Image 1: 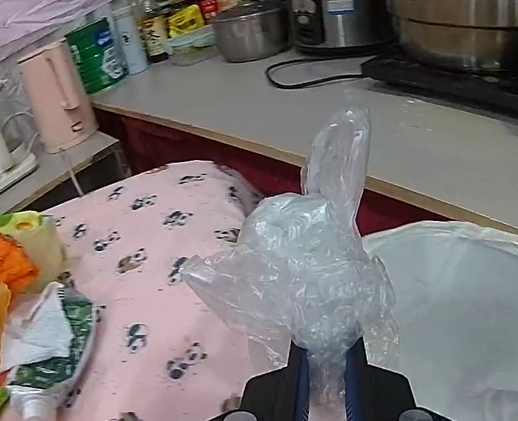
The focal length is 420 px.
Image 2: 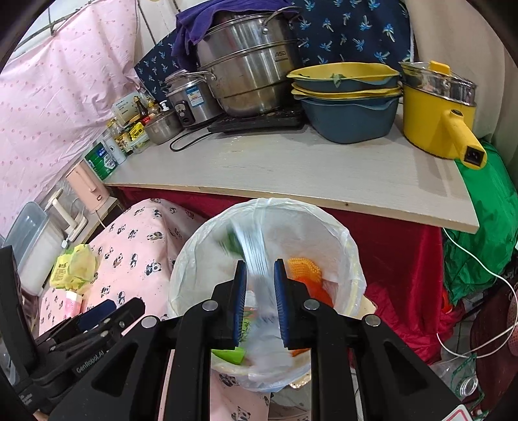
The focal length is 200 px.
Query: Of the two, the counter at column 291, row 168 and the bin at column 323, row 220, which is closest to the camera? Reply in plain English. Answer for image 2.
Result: Between the counter at column 291, row 168 and the bin at column 323, row 220, the one more in the foreground is the bin.
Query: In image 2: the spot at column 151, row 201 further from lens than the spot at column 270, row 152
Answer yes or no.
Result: yes
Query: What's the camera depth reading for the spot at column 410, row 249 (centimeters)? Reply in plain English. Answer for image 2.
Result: The photo places the spot at column 410, row 249 at a depth of 35.5 centimetres.
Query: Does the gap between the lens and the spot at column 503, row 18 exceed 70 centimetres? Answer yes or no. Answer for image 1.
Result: no
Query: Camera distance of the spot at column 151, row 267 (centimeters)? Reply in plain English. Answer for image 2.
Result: The distance between the camera and the spot at column 151, row 267 comes out to 30.5 centimetres.
